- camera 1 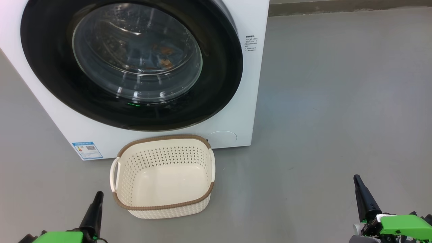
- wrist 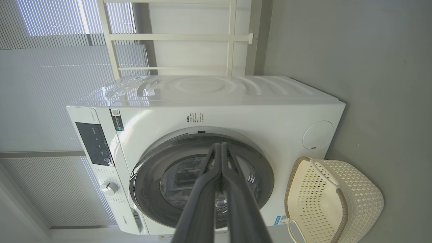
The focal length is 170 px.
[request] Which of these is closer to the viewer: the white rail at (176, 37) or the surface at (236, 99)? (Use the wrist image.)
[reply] the surface at (236, 99)
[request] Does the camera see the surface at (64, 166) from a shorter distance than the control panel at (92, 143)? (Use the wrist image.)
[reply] no
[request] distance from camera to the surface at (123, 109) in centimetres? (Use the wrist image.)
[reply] 40.2 cm
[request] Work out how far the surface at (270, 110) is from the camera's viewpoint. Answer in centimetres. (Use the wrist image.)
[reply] 43.2 cm
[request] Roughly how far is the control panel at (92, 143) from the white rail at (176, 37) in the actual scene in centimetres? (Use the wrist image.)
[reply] 73.9 cm
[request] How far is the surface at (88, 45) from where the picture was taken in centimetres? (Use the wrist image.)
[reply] 97.3 cm
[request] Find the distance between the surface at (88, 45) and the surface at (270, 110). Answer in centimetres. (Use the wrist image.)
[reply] 114.5 cm
